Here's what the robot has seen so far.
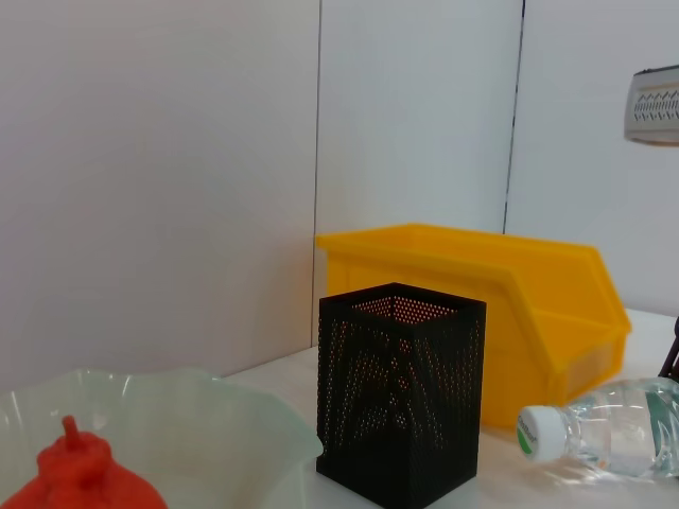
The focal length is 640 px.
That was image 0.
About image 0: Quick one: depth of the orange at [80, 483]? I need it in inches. Approximately 10.3 inches
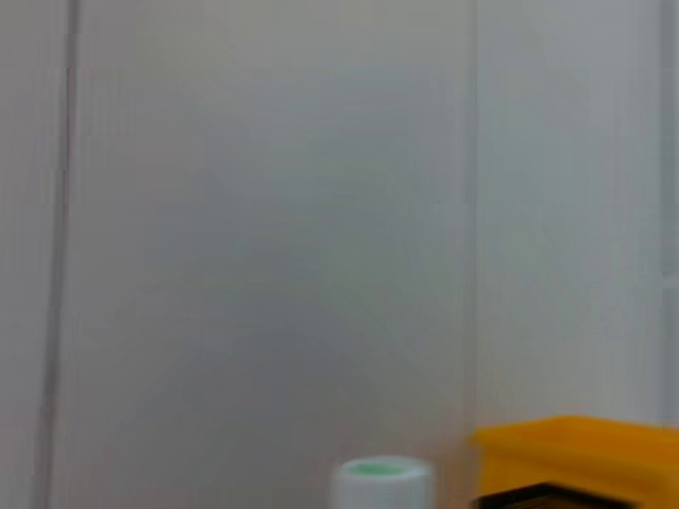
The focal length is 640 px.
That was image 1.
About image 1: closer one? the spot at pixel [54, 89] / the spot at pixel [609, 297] The spot at pixel [54, 89]
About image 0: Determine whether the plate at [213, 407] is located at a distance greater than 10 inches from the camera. Yes
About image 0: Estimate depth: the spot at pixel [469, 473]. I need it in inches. Approximately 15.3 inches
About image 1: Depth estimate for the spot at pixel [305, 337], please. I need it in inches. Approximately 20.6 inches
